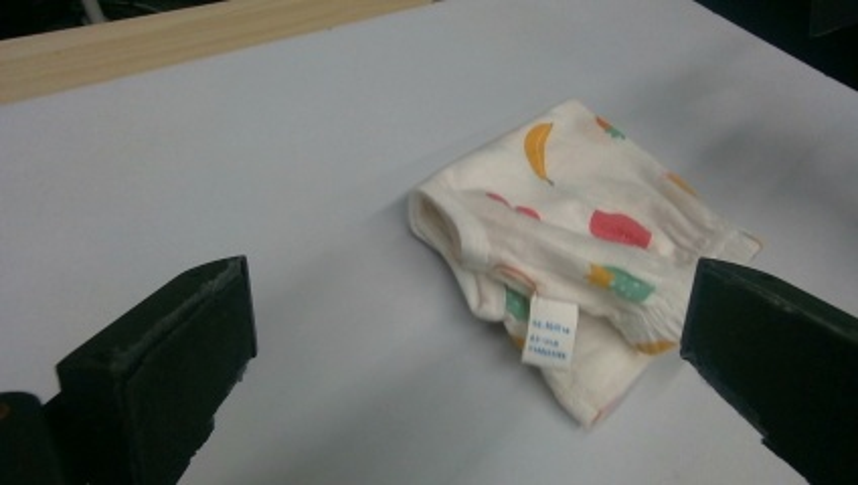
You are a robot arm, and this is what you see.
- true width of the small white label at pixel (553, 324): 2 centimetres
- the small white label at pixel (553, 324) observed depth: 18 centimetres
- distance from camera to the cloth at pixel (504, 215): 20 centimetres
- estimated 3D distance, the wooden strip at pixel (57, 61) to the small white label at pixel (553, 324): 34 centimetres
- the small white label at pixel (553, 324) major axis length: 3 centimetres
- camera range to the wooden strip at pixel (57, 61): 28 centimetres
